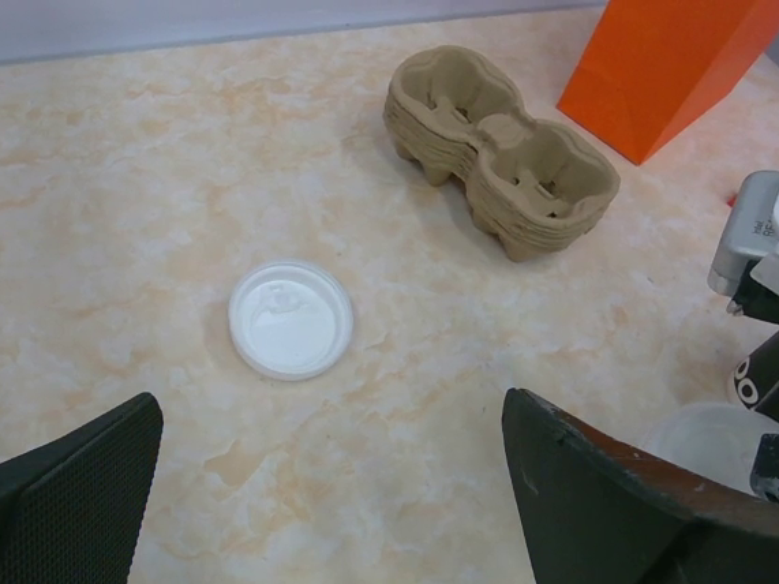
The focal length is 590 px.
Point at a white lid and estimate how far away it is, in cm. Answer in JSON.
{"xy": [291, 314], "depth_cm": 45.3}
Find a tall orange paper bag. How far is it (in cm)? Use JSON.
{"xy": [673, 48], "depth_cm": 52.5}
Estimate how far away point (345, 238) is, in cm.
52.2
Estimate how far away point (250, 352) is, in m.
0.432
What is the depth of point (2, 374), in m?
0.423
